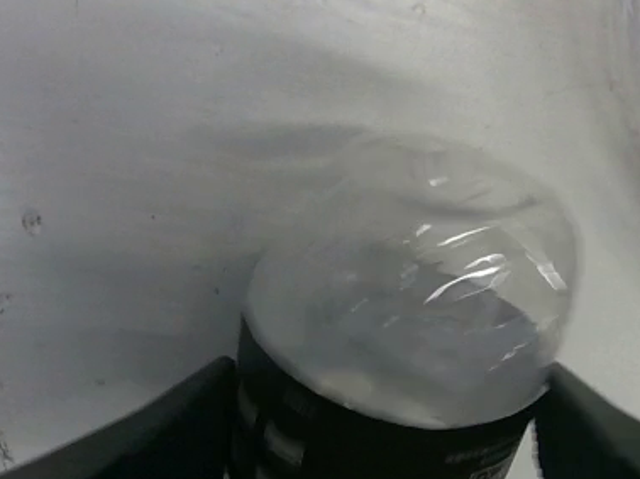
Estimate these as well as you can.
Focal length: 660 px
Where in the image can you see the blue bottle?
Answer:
No blue bottle in view.
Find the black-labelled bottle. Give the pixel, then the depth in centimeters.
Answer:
<380, 474>, 11.1 centimetres
